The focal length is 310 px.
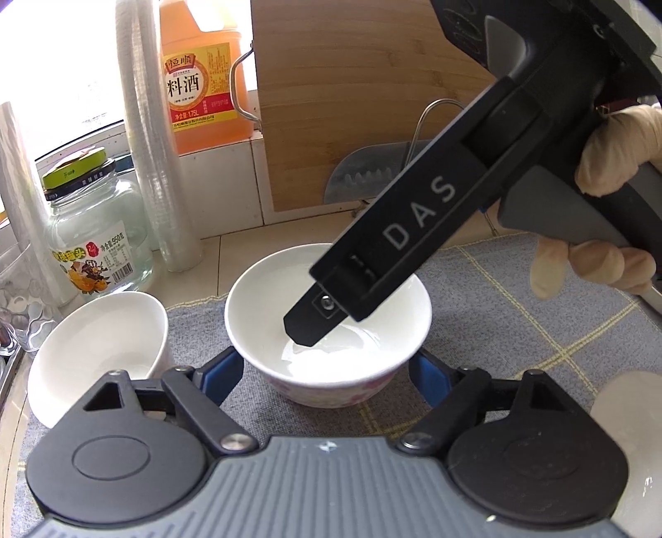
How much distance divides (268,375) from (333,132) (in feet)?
0.720

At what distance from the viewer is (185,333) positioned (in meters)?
0.219

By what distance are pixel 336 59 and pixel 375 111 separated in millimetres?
65

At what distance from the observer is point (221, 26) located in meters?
0.245

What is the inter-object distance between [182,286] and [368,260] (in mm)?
255

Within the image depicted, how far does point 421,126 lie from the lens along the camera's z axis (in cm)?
26.4

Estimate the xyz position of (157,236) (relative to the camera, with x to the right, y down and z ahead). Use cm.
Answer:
(-17.4, -4.2, 28.0)

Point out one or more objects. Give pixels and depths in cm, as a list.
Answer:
- grey mat (517, 298): 22.7 cm

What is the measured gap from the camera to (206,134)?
294 mm

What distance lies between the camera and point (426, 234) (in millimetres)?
67

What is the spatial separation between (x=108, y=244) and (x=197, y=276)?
0.318ft

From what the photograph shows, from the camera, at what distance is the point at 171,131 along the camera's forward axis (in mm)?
241

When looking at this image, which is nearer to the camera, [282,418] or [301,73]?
[282,418]

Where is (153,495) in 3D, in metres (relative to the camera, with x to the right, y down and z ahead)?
(-0.032, 0.040, 0.039)

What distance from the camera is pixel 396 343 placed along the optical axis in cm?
16.0

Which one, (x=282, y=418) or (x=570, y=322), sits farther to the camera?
(x=570, y=322)

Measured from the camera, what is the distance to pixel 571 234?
0.275ft

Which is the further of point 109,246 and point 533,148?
point 109,246
